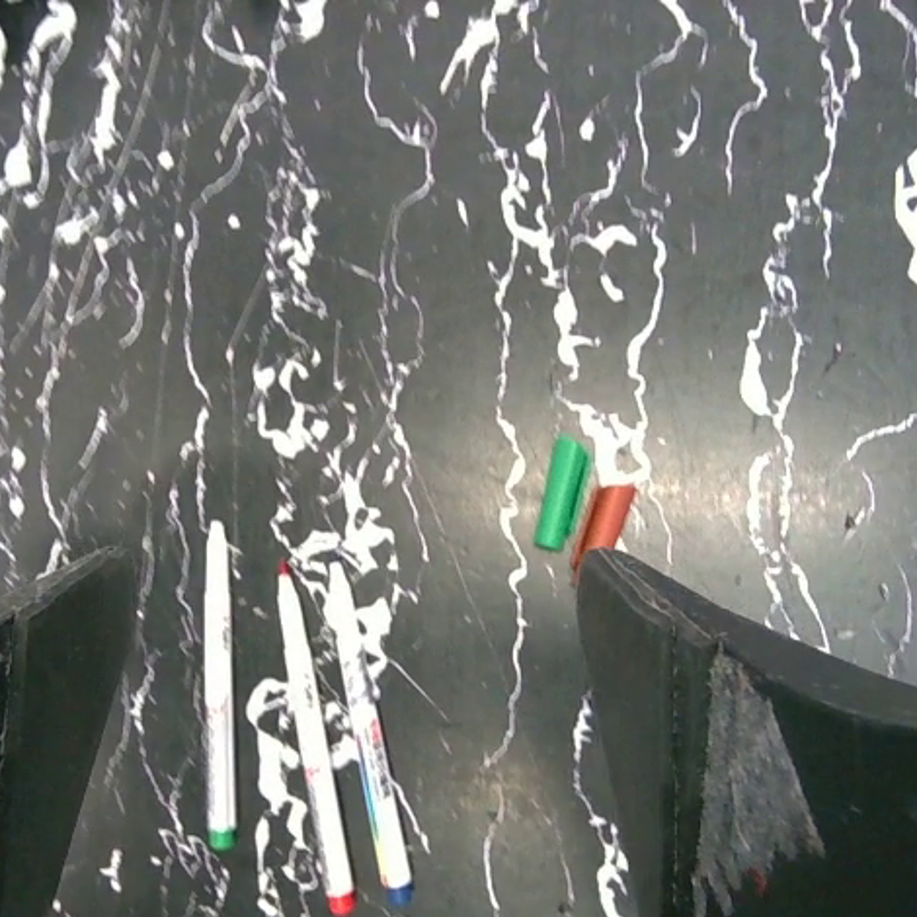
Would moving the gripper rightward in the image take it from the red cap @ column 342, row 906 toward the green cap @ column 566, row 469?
yes
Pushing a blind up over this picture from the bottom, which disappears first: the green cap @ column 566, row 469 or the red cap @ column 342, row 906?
the red cap
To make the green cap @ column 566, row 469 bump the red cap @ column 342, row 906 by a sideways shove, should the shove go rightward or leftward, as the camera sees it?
leftward
